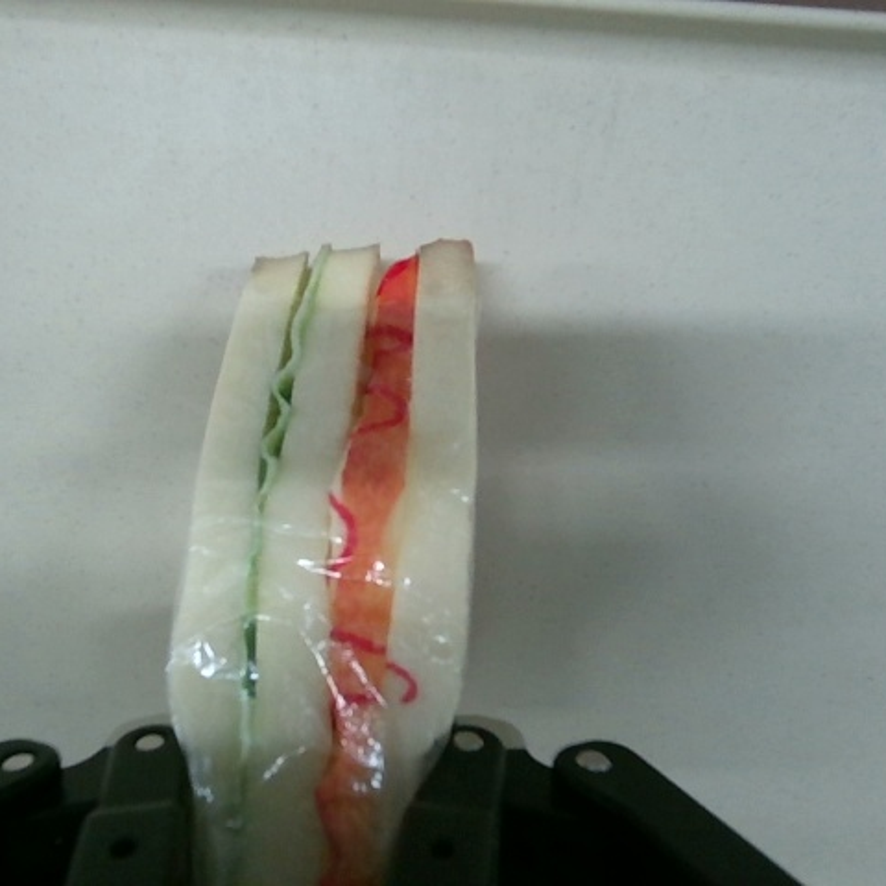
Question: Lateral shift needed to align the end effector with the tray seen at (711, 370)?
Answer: 3.6 inches to the right

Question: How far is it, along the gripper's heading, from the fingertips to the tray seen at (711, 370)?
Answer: 0.9 inches

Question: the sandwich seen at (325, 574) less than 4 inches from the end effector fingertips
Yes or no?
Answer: yes

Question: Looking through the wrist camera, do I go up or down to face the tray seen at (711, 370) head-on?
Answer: up

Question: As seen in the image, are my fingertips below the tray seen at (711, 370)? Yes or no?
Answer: yes

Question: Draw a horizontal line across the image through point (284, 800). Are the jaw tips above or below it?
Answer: above

